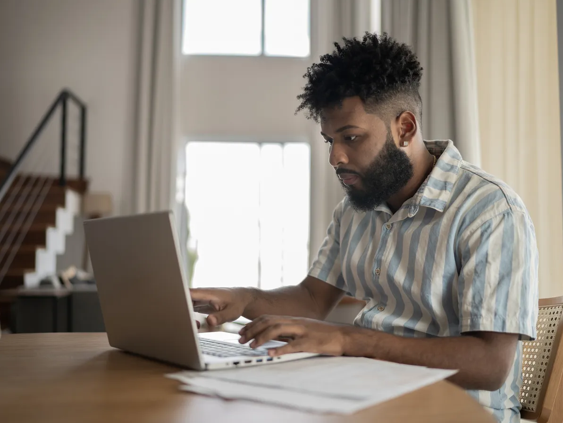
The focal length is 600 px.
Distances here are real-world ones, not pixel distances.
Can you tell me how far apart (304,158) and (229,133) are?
0.71m

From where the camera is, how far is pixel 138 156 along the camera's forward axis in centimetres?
497

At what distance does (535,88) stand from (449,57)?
3.20 ft

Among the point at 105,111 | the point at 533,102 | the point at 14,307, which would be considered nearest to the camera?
the point at 533,102

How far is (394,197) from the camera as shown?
1.44m

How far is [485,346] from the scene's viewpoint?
1039mm

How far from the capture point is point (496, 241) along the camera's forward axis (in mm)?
1114

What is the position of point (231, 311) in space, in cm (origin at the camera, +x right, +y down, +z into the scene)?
(-11, 22, 133)

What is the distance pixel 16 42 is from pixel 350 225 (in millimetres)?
4887

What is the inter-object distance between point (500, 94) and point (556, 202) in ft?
2.20

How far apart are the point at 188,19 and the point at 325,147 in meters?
1.88

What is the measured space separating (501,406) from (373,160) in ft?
1.94

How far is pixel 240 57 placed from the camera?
17.6 feet

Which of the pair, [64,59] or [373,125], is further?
[64,59]

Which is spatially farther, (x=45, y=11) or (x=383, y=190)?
(x=45, y=11)

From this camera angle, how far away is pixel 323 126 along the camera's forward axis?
143cm

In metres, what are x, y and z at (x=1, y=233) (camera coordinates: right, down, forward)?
(-2.03, 0.16, 4.40)

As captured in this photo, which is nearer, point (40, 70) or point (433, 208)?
point (433, 208)

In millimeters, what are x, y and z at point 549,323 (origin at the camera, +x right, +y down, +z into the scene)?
(536, 224, 1183)

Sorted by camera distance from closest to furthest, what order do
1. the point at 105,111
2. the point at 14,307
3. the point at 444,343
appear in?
1. the point at 444,343
2. the point at 14,307
3. the point at 105,111

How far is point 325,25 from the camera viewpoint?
16.3 ft

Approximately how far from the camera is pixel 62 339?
4.13 ft

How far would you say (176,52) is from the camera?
5046 mm
